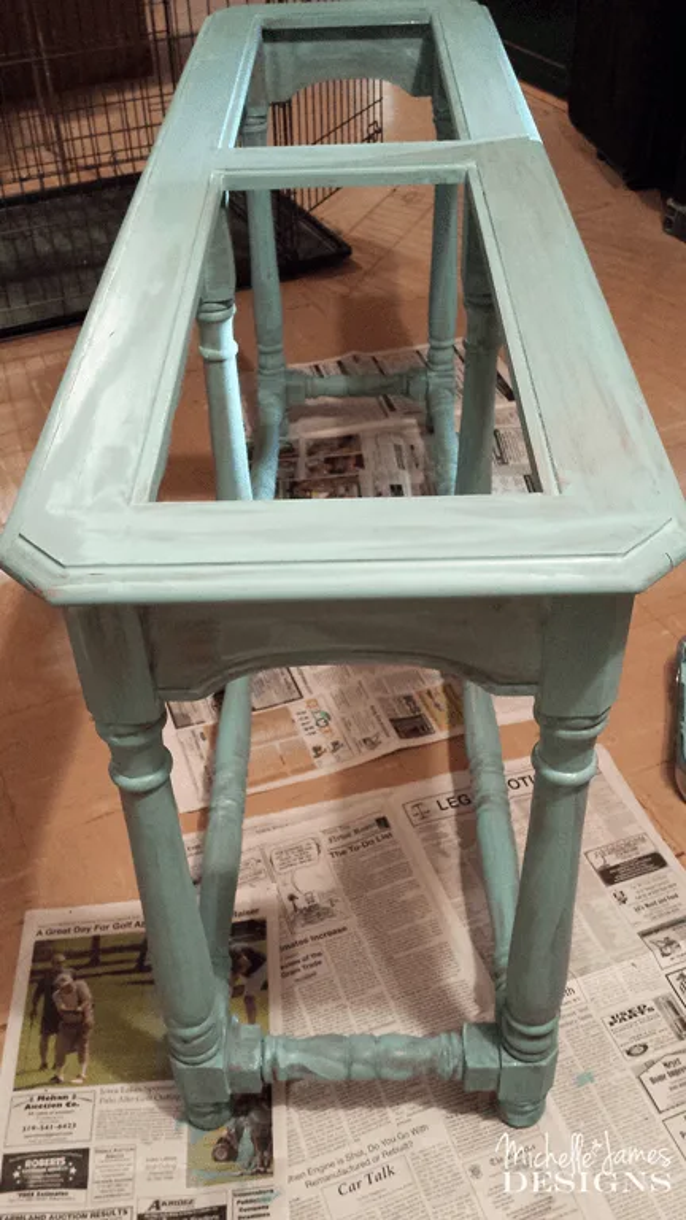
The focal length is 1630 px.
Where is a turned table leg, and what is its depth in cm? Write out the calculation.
Location: (158, 852)
Opposite edges: (105, 613), (215, 1123)
Span in the image = sqrt((215 - 105)^2 + (1123 - 613)^2) = 522 px
Physical span ≈ 52.0 cm
Distance from the camera = focal length * physical span / span in the image = 1630 * 52.0 / 522 = 162.4 cm
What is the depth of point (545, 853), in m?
1.64
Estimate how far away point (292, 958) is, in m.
2.04
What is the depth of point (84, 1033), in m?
1.97
